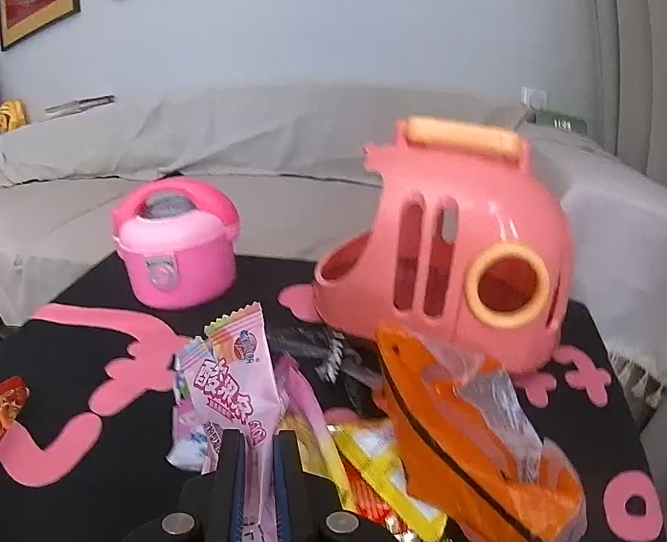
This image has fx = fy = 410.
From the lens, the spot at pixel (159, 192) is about 36 centimetres away.
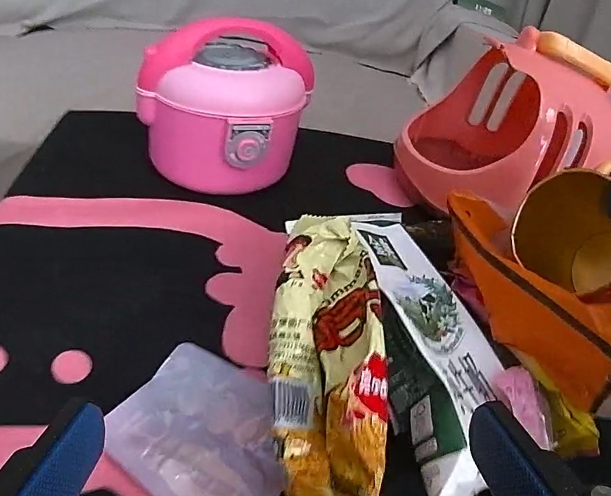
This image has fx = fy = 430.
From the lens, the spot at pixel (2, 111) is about 52 centimetres away.
